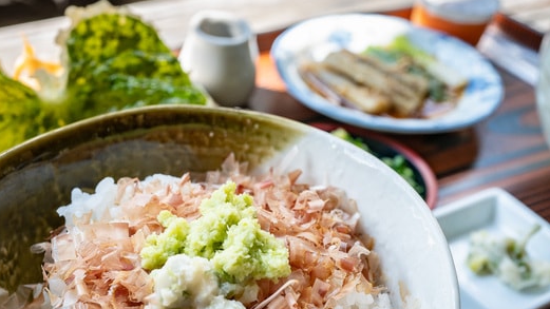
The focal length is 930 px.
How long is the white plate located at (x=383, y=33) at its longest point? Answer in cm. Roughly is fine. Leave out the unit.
15

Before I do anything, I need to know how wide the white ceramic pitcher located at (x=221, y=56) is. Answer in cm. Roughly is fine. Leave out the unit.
5

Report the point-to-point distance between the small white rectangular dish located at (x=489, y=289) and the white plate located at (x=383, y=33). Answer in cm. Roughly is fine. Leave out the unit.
25

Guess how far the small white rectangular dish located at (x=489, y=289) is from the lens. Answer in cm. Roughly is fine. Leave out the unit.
43

